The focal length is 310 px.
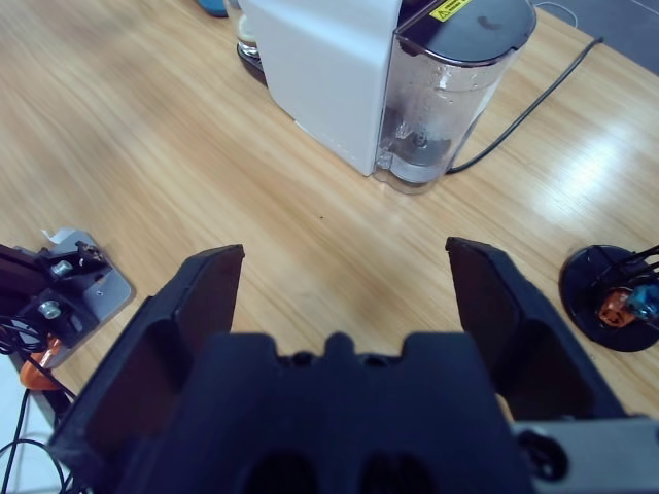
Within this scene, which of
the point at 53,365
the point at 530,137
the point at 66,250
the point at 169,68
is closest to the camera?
the point at 53,365

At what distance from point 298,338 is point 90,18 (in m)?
0.619

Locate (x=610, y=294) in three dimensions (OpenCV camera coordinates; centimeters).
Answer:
(25.5, 3.1, 28.2)

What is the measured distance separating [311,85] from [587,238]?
13.39 inches

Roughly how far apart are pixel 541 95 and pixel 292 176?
0.347 metres

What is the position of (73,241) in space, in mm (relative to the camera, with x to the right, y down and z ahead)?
(-289, -23, 330)

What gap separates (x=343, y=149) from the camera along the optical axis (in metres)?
0.353

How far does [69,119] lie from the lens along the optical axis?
402 millimetres

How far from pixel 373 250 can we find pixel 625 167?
33.0 cm

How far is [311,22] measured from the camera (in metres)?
0.249

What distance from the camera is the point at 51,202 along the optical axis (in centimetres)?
35.9

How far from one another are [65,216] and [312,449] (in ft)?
1.472

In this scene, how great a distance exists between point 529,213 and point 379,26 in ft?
0.842

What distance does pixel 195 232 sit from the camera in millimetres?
344

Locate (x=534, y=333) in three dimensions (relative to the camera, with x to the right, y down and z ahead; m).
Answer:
(0.048, 0.018, 0.074)

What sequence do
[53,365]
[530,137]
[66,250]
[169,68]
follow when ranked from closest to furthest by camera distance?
[53,365]
[66,250]
[530,137]
[169,68]

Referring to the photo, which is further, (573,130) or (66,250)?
(573,130)

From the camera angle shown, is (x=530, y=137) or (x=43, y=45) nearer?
(x=530, y=137)

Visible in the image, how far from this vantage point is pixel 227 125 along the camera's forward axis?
39.3cm

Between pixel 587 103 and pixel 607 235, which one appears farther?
pixel 587 103

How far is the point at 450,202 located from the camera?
35.2cm

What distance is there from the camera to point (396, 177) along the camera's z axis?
339mm

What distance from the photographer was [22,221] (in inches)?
13.84
